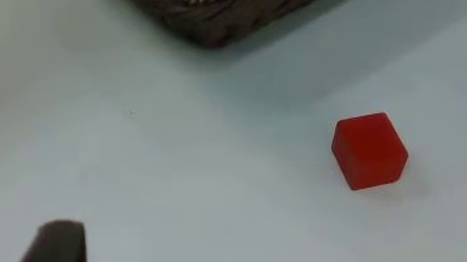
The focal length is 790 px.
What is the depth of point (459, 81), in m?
0.498
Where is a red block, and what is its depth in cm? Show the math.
Location: (368, 147)
Opposite edges: (362, 117), (377, 184)
Size in pixels = √((377 − 362)² + (184 − 117)²) = 69 px
Physical size ≈ 3.8 cm
Depth = focal length × physical size / size in pixels = 790 × 3.8 / 69 = 43.5 cm
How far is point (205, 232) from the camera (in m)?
0.435
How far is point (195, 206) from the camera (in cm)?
44.5
